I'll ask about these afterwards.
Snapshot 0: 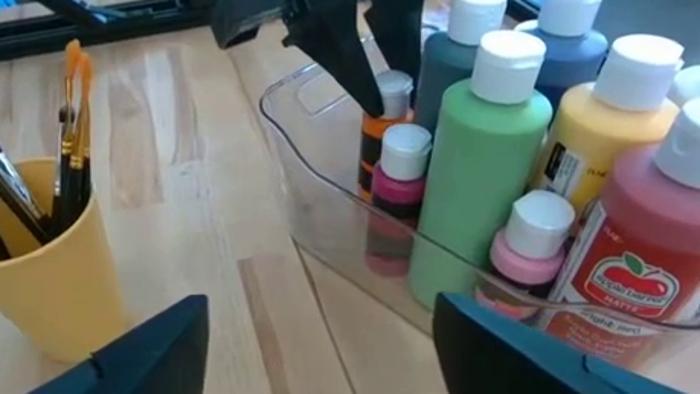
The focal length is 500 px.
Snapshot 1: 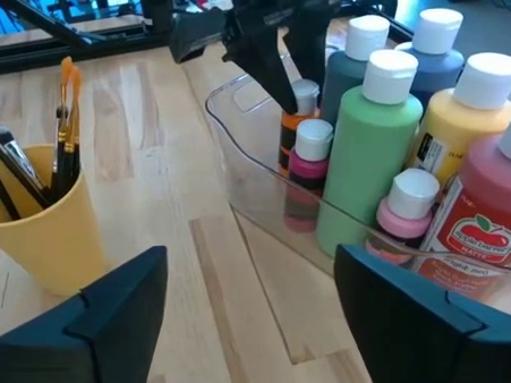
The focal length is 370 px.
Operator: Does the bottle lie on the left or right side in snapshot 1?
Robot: right
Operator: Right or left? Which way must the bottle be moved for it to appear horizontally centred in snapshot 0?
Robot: left
